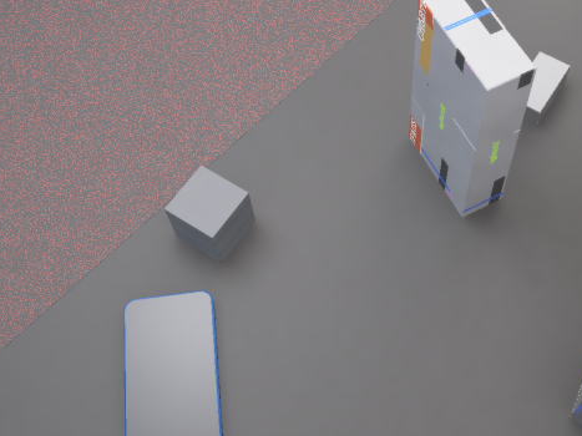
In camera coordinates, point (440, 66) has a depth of 648 mm.
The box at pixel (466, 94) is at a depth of 623 mm.
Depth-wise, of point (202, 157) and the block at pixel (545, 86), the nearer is the block at pixel (545, 86).
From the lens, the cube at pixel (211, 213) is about 718 mm away.
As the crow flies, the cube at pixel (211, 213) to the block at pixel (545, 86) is 323 mm.
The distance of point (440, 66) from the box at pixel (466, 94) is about 37 mm.
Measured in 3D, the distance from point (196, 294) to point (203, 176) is 98 mm.
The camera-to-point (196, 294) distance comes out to 731 mm.
